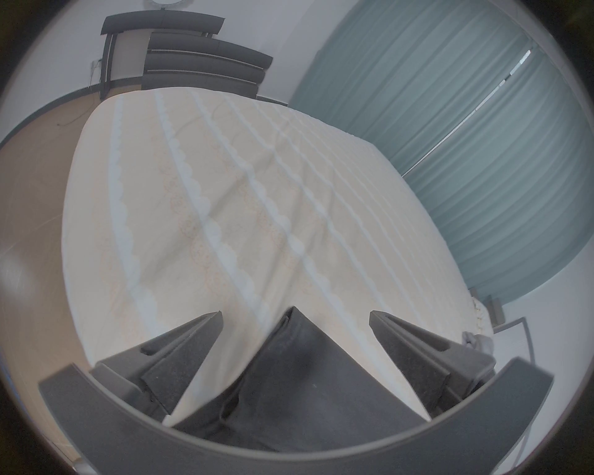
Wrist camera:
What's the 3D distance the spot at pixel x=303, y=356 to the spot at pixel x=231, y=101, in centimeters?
I'd say 47.6 centimeters.
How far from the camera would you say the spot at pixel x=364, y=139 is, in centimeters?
That's 131.7 centimeters.
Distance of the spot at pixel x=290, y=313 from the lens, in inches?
5.5 inches, roughly.
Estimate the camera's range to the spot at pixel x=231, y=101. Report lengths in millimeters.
Roughly 286 millimeters.
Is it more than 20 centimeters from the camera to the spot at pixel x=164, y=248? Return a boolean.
False
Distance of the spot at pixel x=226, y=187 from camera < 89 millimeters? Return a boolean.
False
